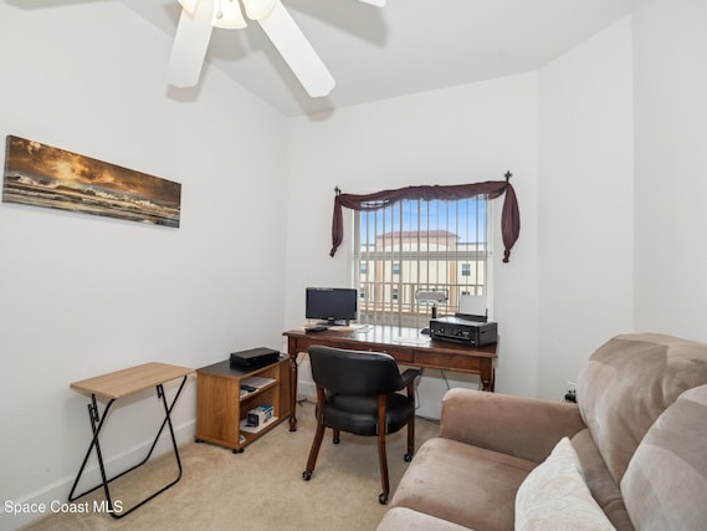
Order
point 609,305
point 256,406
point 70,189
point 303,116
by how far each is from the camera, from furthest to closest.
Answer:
point 303,116, point 256,406, point 609,305, point 70,189

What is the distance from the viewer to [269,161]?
343cm

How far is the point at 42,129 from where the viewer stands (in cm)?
175

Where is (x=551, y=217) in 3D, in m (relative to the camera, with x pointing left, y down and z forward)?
(-1.52, -0.37, 2.61)

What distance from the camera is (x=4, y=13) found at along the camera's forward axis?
1.61 meters

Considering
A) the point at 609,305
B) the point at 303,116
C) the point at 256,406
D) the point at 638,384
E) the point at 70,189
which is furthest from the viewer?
the point at 303,116

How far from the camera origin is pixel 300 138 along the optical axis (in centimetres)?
365

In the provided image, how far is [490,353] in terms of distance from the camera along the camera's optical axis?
2.20 metres

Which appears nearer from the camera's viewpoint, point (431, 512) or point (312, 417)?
point (431, 512)

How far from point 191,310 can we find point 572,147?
3.08 meters

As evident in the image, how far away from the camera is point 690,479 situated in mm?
672

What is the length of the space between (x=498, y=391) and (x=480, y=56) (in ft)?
8.75

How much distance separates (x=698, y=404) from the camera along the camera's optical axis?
0.81 m

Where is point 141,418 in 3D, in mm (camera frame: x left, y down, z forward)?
(1415, 1018, 2231)

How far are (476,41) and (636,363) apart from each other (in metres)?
2.33

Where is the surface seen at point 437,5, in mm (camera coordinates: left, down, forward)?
(-523, -1610, 2092)

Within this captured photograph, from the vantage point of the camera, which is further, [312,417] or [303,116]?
[303,116]

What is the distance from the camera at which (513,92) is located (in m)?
2.81

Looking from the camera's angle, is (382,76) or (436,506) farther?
(382,76)

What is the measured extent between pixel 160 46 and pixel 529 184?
2.93 m

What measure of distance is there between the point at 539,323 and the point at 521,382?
50 cm

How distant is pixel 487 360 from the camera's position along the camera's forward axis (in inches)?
86.5

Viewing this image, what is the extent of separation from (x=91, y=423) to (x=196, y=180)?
69.0 inches
